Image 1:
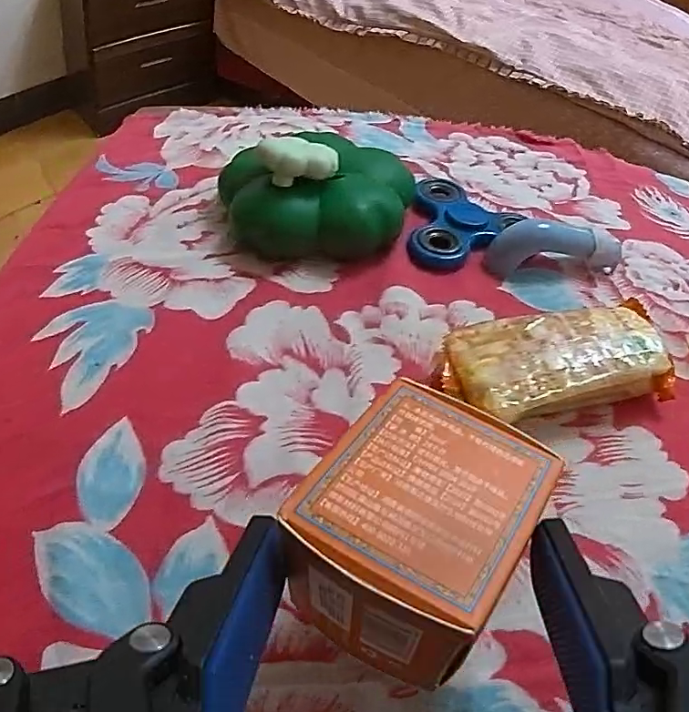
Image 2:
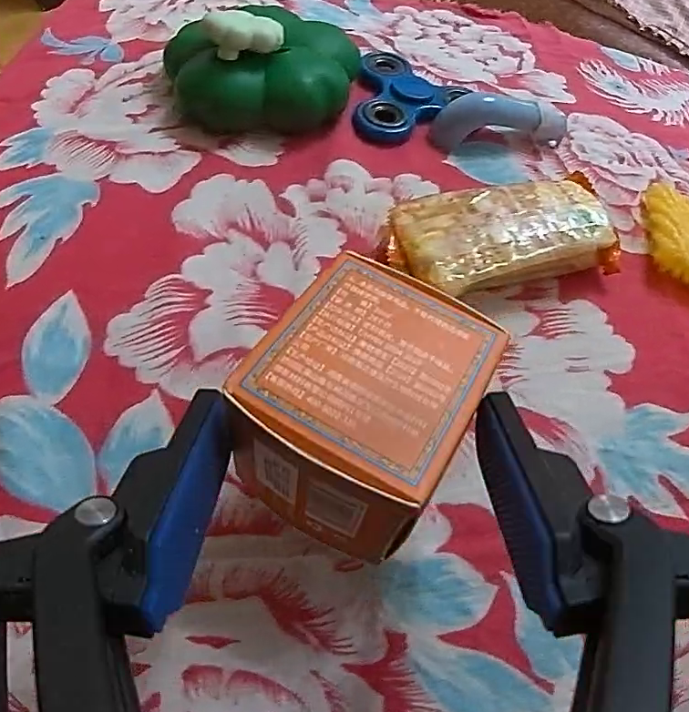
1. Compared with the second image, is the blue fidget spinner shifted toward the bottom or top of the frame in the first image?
bottom
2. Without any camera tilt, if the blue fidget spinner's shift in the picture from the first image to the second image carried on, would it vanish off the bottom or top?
top
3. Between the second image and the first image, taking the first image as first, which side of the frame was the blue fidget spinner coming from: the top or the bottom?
the bottom
